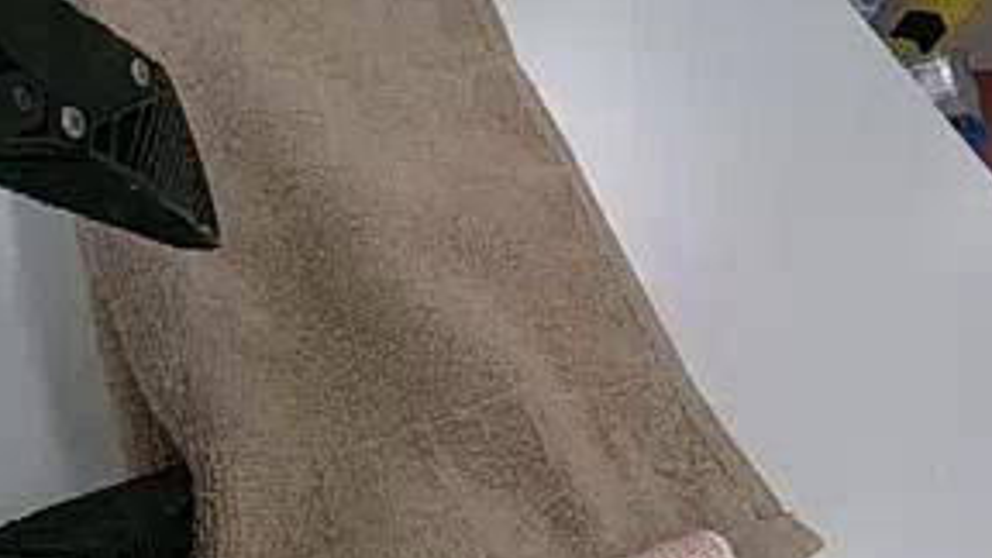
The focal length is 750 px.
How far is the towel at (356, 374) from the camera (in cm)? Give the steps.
Actual span ≈ 17.1 cm
Endpoints: (125, 429), (648, 306)
Span in pixels = sqrt((648 - 125)^2 + (429 - 306)^2) = 537 px
Depth = focal length * actual span / span in pixels = 750 * 17.1 / 537 = 23.9 cm
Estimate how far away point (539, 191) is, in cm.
28.2
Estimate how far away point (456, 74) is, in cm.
30.4
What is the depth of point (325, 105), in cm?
27.3
